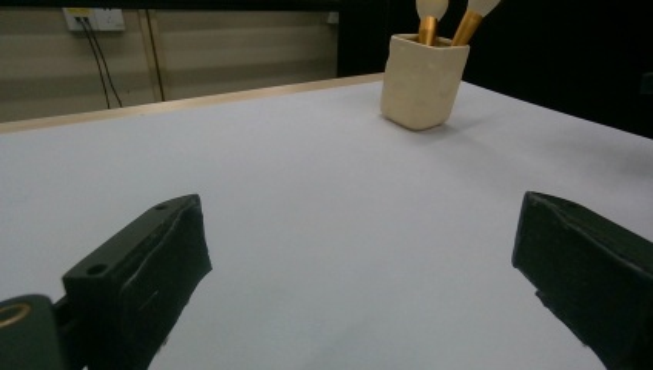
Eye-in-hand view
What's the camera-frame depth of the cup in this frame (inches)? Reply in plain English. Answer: 16.2 inches or so.
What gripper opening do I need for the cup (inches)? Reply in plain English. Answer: Maybe 3.8 inches.
